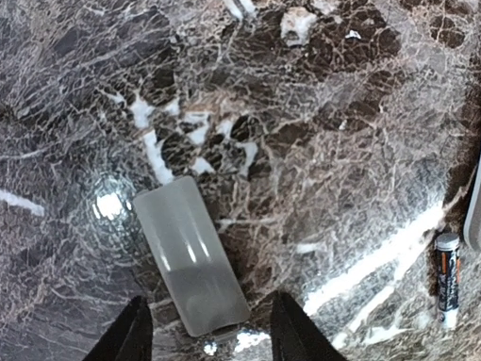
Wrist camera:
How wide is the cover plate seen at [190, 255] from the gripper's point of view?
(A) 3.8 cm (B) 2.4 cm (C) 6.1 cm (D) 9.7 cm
B
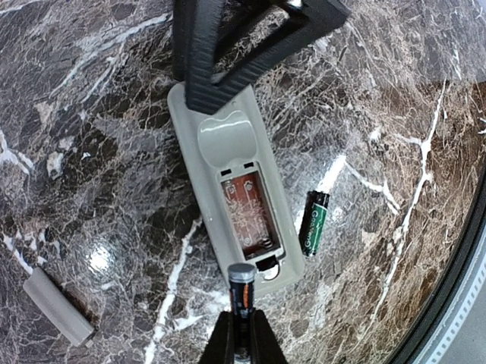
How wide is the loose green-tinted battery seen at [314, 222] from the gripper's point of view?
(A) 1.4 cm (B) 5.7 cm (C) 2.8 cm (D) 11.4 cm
A
